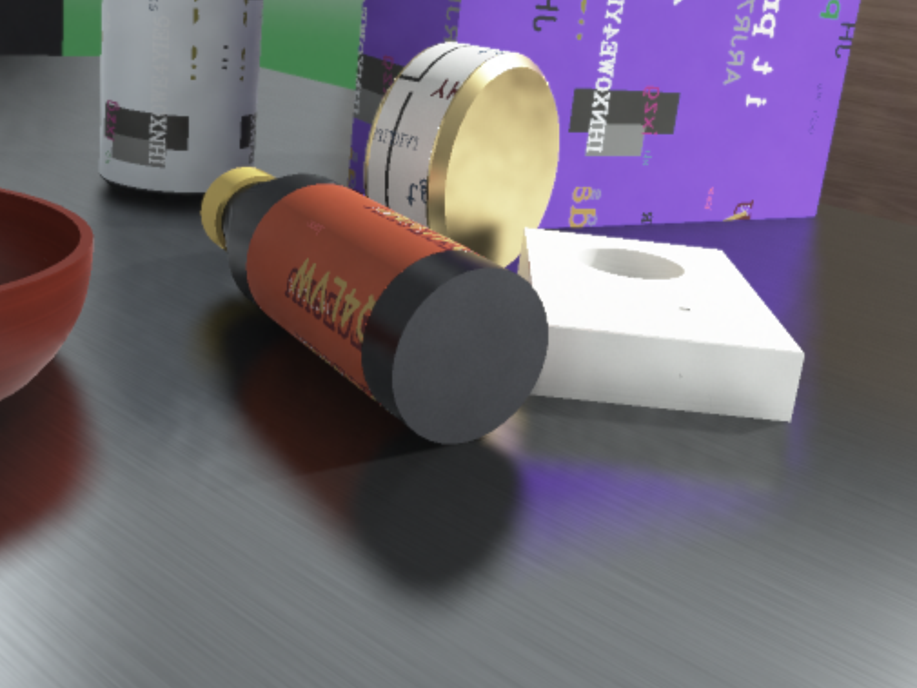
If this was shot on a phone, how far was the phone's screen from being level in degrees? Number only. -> 70
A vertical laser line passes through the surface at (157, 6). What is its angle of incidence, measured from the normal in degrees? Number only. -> 90
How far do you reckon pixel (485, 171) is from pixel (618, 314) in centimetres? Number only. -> 9.0
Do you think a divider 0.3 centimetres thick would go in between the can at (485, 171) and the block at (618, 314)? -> yes
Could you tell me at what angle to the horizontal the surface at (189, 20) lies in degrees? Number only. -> 90
